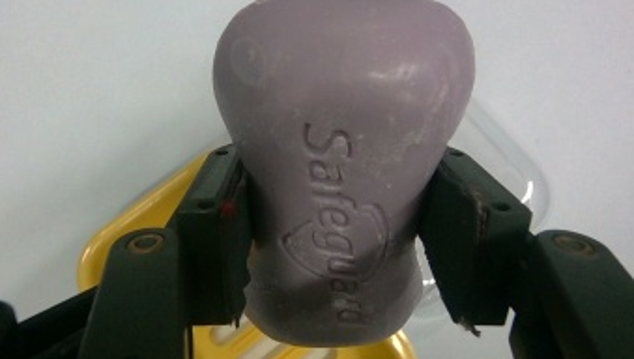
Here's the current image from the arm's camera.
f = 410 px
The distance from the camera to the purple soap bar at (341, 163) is 0.080 metres.
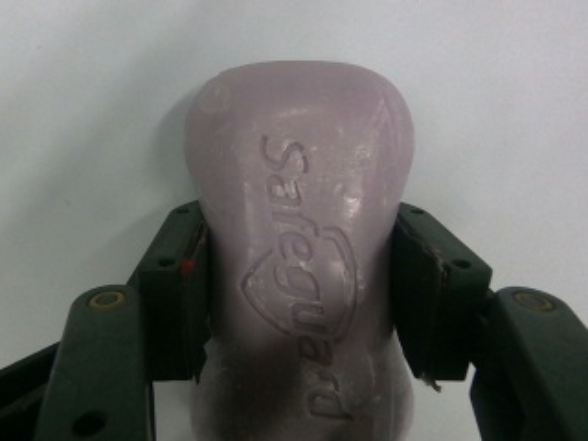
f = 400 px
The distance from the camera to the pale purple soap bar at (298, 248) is 0.077 metres.
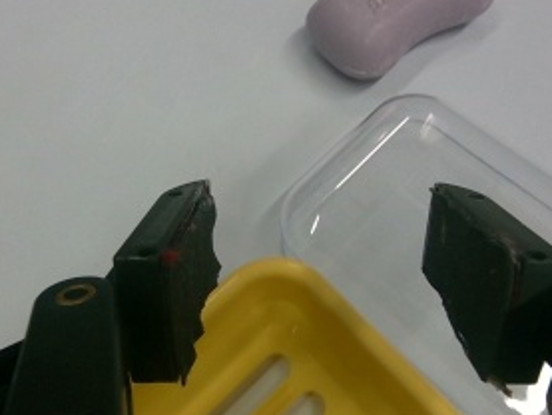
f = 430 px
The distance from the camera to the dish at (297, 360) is 0.157 metres.
